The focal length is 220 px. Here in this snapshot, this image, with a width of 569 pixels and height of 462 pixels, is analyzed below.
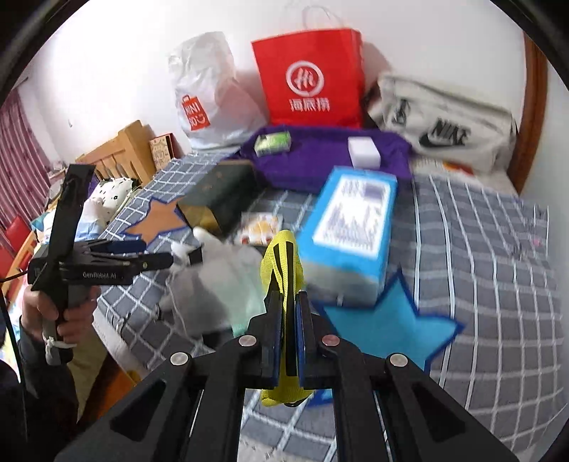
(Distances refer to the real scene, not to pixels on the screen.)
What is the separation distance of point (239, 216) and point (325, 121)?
12.24 inches

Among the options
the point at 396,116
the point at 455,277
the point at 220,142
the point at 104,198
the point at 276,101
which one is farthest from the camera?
the point at 104,198

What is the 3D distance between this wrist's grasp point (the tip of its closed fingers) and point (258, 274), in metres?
0.125

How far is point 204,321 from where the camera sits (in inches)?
8.42

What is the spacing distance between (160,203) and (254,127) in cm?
30.1

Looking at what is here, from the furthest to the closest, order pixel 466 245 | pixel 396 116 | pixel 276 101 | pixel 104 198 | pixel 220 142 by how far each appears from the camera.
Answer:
1. pixel 104 198
2. pixel 220 142
3. pixel 276 101
4. pixel 396 116
5. pixel 466 245

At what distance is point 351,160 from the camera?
1.287ft

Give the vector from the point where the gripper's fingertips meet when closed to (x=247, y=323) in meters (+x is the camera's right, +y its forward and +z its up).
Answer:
(-0.043, 0.078, -0.046)

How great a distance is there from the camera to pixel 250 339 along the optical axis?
0.257ft

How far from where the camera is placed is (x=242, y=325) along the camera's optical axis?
0.681ft

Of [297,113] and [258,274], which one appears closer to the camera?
[258,274]

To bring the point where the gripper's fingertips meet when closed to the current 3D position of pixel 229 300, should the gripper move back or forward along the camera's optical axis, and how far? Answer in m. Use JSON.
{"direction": "forward", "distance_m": 0.095}

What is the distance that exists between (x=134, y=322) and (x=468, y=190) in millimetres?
593

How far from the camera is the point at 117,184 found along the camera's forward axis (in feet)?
3.420

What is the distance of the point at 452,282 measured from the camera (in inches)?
7.66

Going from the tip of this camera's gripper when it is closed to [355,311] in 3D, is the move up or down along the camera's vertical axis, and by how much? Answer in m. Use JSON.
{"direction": "down", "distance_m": 0.036}

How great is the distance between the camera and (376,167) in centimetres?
36.3

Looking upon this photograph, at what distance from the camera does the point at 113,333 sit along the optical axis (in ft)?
0.713

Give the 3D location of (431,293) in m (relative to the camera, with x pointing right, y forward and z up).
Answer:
(0.158, 0.200, -0.057)

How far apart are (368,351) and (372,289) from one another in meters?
0.061

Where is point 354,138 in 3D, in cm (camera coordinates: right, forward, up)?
(13.2, 39.8, 21.1)

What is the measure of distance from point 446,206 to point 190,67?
0.599 m

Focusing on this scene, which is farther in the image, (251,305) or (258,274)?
(258,274)

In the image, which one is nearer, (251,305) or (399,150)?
(251,305)

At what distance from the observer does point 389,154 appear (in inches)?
14.60

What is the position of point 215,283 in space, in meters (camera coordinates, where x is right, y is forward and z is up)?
(-0.084, 0.237, -0.048)

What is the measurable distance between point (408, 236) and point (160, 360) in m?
0.349
